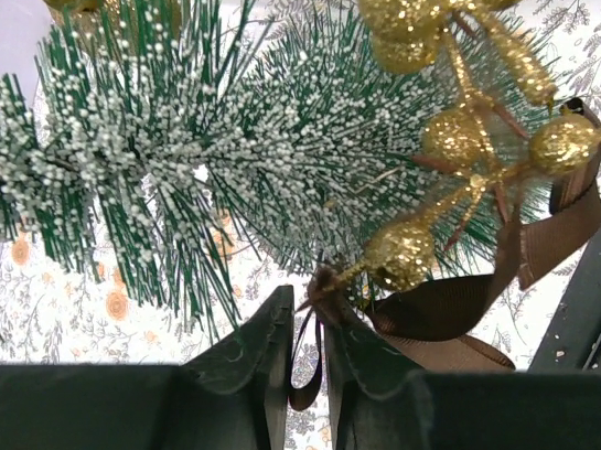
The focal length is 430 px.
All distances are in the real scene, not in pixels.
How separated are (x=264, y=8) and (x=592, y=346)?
1.500 ft

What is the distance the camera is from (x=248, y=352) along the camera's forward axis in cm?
8.5

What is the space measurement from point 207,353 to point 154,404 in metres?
0.054

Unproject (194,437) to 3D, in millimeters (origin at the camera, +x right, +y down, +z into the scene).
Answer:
(-10, 20, 40)

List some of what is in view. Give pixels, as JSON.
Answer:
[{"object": "gold sprig", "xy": [454, 134]}]

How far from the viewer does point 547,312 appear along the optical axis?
36.0cm

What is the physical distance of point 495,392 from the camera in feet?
0.107

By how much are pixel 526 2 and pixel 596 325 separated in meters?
0.281

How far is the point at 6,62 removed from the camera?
578 millimetres

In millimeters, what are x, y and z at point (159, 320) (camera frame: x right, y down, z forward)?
(-176, 119, 537)

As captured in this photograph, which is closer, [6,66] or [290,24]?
[290,24]

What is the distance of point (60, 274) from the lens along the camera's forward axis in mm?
608

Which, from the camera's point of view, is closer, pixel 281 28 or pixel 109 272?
pixel 281 28

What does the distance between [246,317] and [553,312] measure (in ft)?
1.006

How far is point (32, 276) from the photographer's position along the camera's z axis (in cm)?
63.4

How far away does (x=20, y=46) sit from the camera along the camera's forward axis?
58.5 cm

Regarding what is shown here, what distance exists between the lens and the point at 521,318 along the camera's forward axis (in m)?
0.369

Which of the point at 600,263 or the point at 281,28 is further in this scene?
the point at 281,28
